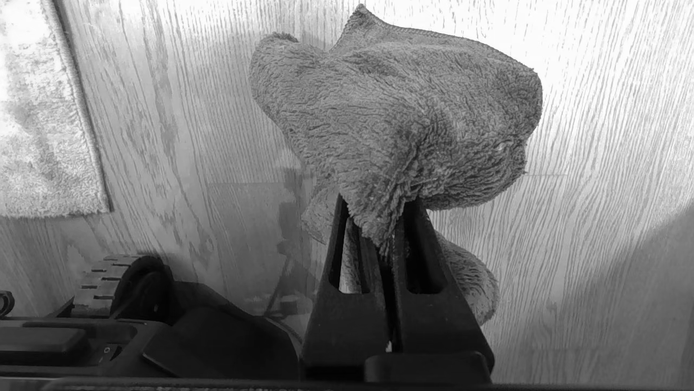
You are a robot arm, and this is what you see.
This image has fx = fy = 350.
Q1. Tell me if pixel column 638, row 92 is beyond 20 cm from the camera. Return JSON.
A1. {"estimate": true}

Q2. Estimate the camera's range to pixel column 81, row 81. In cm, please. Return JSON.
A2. {"estimate_cm": 44.8}

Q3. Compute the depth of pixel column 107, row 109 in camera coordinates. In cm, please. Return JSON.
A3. {"estimate_cm": 46.1}

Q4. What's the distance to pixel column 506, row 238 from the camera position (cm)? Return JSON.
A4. {"estimate_cm": 51.2}

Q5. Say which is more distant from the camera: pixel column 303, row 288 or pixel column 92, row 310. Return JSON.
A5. {"estimate": "pixel column 303, row 288"}

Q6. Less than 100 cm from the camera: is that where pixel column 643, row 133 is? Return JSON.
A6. {"estimate": true}

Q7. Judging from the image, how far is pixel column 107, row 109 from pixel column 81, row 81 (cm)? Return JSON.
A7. {"estimate_cm": 4.5}

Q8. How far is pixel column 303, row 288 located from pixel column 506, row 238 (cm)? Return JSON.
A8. {"estimate_cm": 31.7}

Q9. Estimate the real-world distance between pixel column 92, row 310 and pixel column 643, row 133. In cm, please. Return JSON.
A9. {"estimate_cm": 73.6}

